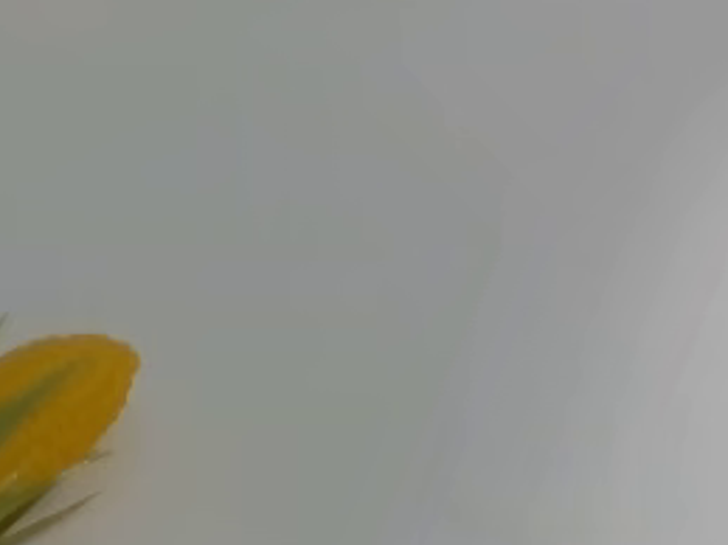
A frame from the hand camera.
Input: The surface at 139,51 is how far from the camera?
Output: 60.5 centimetres.
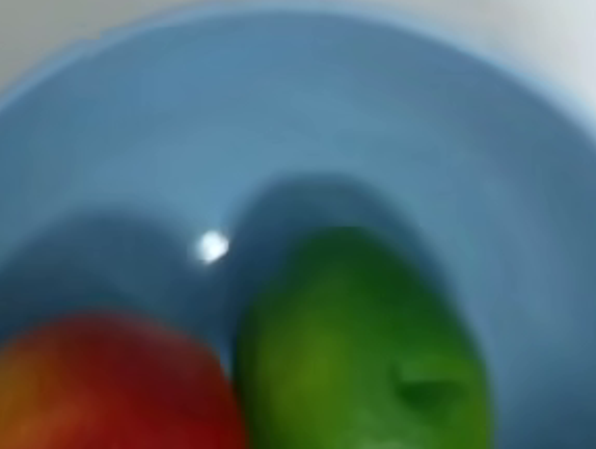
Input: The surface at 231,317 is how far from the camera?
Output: 34.0 centimetres.
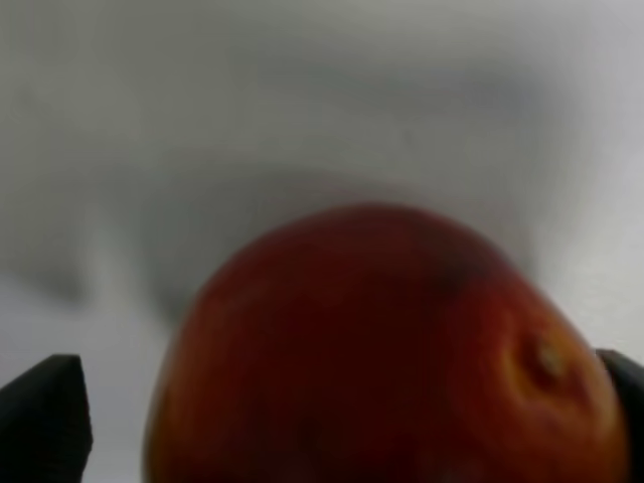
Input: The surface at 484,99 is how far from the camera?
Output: 12.5 centimetres.
